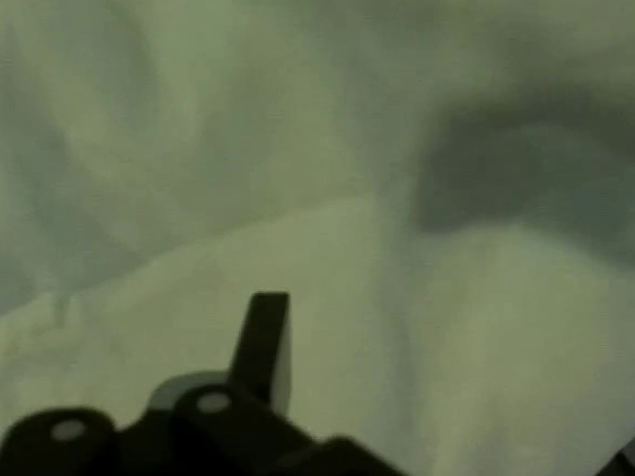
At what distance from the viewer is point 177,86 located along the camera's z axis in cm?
21.2

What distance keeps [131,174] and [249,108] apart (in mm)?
41

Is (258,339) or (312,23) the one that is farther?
(312,23)

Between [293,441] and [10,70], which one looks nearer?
[293,441]

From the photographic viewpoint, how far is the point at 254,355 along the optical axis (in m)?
0.131

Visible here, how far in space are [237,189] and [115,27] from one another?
0.052 metres

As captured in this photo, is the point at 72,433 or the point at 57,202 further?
the point at 57,202

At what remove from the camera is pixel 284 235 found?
0.226 meters

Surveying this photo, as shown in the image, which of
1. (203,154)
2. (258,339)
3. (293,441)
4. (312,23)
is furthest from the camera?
(203,154)

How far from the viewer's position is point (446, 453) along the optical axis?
23.3cm

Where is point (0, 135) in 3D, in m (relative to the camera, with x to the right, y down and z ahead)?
(-0.085, -0.028, 0.221)

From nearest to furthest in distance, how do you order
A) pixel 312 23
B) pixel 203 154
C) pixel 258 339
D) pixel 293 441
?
pixel 293 441 < pixel 258 339 < pixel 312 23 < pixel 203 154

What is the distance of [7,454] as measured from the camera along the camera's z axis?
105 mm

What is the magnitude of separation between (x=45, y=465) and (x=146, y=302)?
0.154 meters

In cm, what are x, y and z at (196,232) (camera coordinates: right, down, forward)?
(-3.5, -0.2, 23.5)

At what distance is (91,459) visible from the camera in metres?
0.103

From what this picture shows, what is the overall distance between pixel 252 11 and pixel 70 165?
69 millimetres

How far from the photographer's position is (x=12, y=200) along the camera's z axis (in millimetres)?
228

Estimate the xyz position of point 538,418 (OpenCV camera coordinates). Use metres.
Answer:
(0.061, 0.050, 0.220)

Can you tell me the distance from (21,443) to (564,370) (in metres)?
0.148

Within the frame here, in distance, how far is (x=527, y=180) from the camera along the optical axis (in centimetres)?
19.7

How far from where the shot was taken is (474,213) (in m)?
0.205

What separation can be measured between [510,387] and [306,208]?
0.075 m
